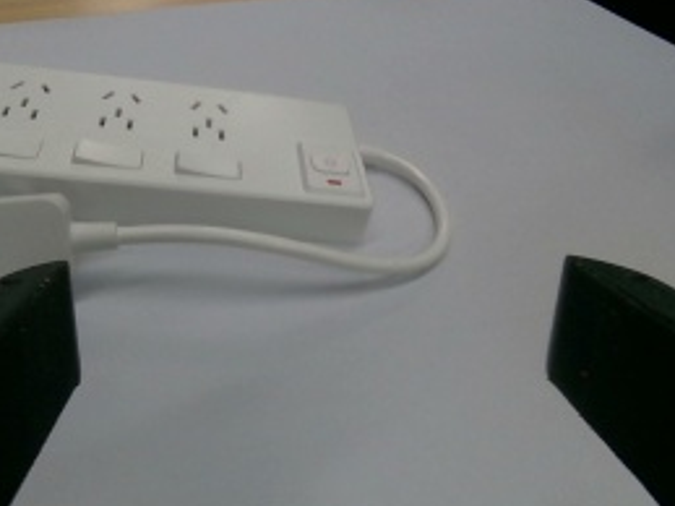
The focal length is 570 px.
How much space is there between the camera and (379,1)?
0.51 m

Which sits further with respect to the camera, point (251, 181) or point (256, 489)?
point (251, 181)

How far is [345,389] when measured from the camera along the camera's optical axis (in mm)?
218

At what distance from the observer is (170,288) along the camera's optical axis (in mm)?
227

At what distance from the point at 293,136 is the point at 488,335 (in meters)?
0.13

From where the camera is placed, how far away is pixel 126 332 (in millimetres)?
207

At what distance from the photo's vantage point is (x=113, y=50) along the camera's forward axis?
0.34m

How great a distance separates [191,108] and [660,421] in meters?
0.25

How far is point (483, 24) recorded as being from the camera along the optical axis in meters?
0.53

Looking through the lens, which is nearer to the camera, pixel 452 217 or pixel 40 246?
pixel 40 246

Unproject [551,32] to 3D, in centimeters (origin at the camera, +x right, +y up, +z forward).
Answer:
(19.4, 20.3, 55.4)

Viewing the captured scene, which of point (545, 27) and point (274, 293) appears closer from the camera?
point (274, 293)

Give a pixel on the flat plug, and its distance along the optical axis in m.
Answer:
(14, 230), 0.188 m

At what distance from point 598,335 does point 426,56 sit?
0.39m

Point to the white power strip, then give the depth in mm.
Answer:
[123, 152], 238 mm

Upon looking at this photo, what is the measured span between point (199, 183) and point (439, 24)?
1.124 ft

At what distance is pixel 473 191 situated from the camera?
33.5 centimetres

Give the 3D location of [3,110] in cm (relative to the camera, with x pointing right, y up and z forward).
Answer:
(-15.3, 6.6, 24.0)

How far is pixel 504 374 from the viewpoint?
9.65 inches
